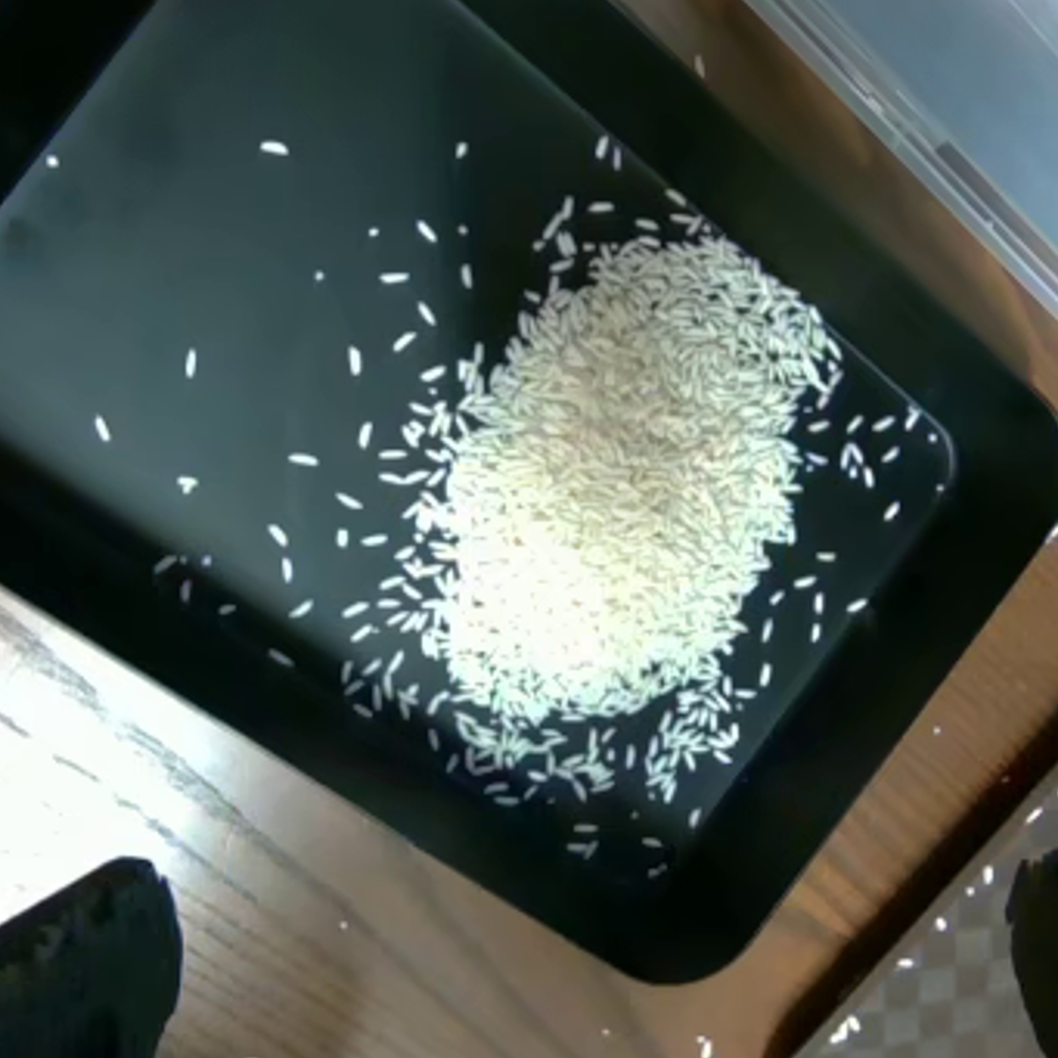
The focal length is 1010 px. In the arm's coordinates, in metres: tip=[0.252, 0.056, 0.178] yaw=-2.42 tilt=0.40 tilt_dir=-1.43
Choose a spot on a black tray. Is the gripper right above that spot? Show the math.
Black tray: pixel (66, 234)
Spot straight below the gripper: (427, 592)
Error right in the picture ≈ -0.087 m
Error up in the picture ≈ 0.091 m
Picture right, in the arm's axes = (cos(yaw), sin(yaw)) = (cos(-2.42), sin(-2.42)) = (-0.751, -0.661)
Picture up, in the arm's axes = (-sin(yaw), cos(yaw)) = (0.661, -0.751)
Move = error right × picture right + error up × picture up = -0.087 × (-0.751, -0.661) + 0.091 × (0.661, -0.751) = (0.125, -0.011) m
New position = tip + move = (0.252, 0.056) + (0.125, -0.011) = (0.377, 0.045) m
Distance to move = √(0.125² + (-0.011)²) = 0.125 m
Lined up (within 0.02 m)? 0.125 ≥ 0.02, so no
